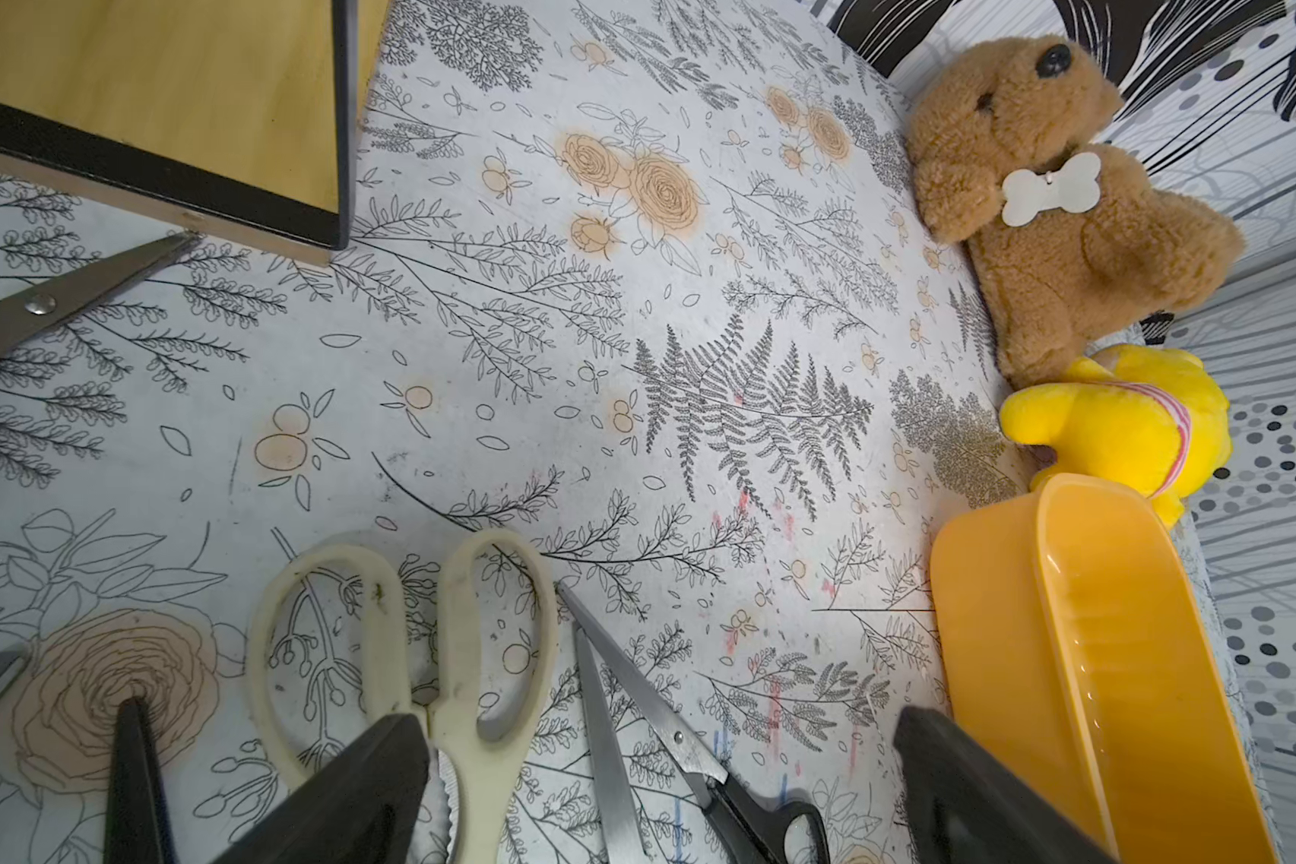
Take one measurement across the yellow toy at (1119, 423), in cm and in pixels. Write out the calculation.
Actual size ≈ 16.6 cm
Endpoints: (1012, 394), (1230, 453)
Size in pixels = √((1230 - 1012)² + (453 - 394)²) = 226 px
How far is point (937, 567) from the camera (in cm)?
27.9
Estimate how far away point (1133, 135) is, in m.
0.469
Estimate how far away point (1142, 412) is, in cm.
31.3
